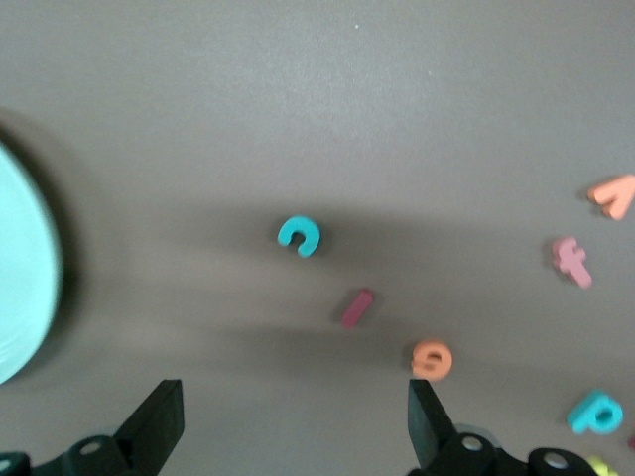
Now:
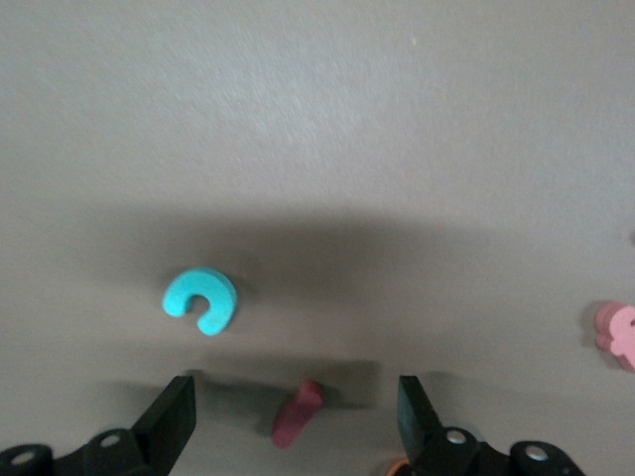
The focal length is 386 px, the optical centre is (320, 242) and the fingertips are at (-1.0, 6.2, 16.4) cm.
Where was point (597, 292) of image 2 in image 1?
[553, 230]
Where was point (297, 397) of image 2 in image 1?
[356, 297]
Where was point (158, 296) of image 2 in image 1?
[274, 233]
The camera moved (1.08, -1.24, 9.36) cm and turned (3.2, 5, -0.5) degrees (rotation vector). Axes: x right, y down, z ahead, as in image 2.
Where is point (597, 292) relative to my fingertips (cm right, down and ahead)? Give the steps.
Same point in image 1: (553, 230)
Lens distortion: small
Without the rotation = (553, 230) rotated by (-3.2, -5, 0.5) degrees = (509, 253)
Disparity in x = 509 - 597 = -88 px
Pixels from centre = 509 - 320 = 189 px
Depth = (focal length · move right - pixels from centre · move ahead) / disparity = (386 · 1.08 - 189 · 9.36) / (-88) = (416.88 - 1769.04) / (-88) = -1352.16 / (-88) = 15.4 cm
Right of the camera = (x - centre x) · depth / focal length = (597 - 320) · 15.4 / 386 = 11.1 cm
Down from the camera = (y - centre y) · depth / focal length = (292 - 242) · 15.4 / 386 = 2.0 cm
From the fingertips = (right, down, depth) - fingertips = (11.1, 2.0, 15.4) - (-1.0, 6.2, 16.4) = (12.1, -4.2, -1.0) cm
Between the fingers? no
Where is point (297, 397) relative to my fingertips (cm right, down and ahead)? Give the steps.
Same point in image 1: (356, 297)
Lens distortion: small
Without the rotation = (356, 297) rotated by (-3.2, -5, 0.5) degrees = (322, 319)
Disparity in y = 319 - 397 = -78 px
Pixels from centre = 319 - 242 = 77 px
Depth = (focal length · move down - pixels from centre · move ahead) / disparity = (386 · (-1.24) - 77 · 9.36) / (-78) = (-478.64 - 720.72) / (-78) = -1199.36 / (-78) = 15.4 cm
Right of the camera = (x - centre x) · depth / focal length = (297 - 320) · 15.4 / 386 = -0.9 cm
Down from the camera = (y - centre y) · depth / focal length = (397 - 242) · 15.4 / 386 = 6.2 cm
From the fingertips = (right, down, depth) - fingertips = (-0.9, 6.2, 15.4) - (-1.0, 6.2, 16.4) = (0.1, 0.0, -1.0) cm
Between the fingers? yes
